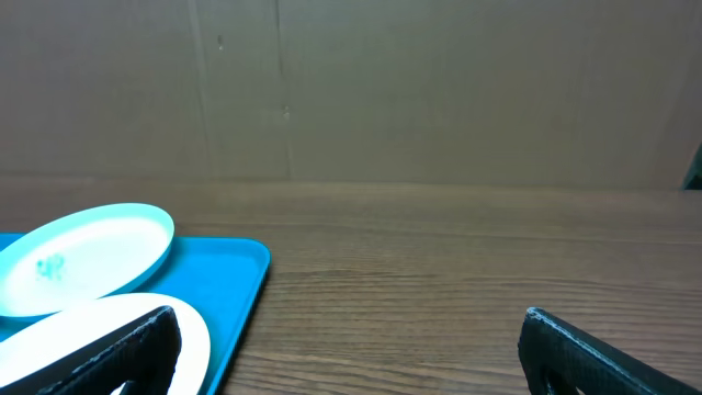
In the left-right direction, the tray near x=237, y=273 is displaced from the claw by 0.127 m to the left.
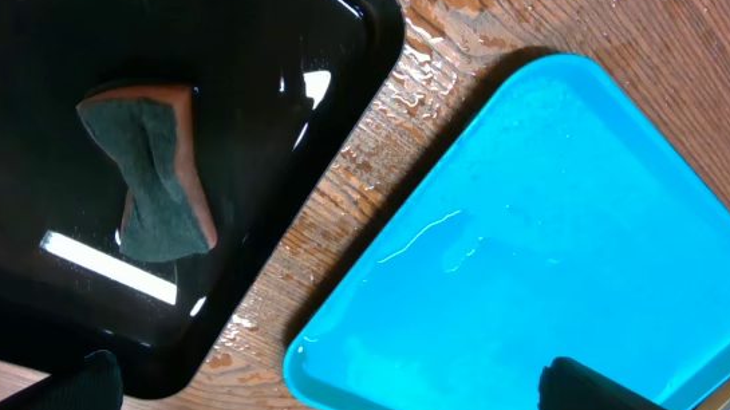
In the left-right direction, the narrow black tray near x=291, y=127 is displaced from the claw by 0.024 m to the left.
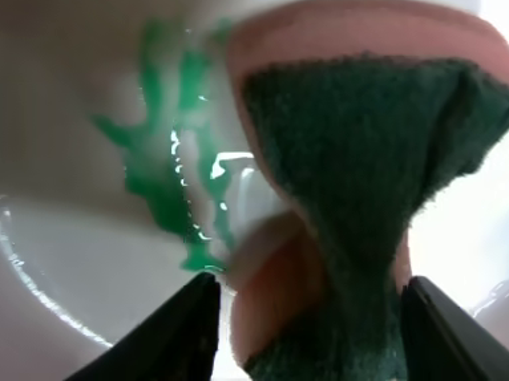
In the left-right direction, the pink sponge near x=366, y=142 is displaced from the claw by 0.010 m to the right.
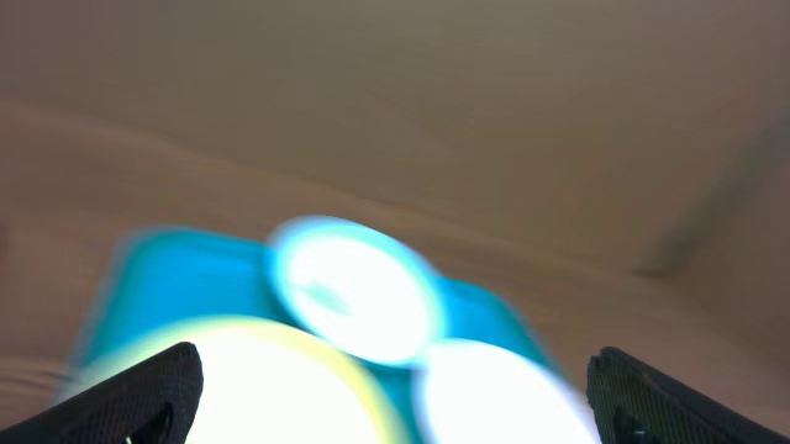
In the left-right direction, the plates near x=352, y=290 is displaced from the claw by 0.045 m to the left.
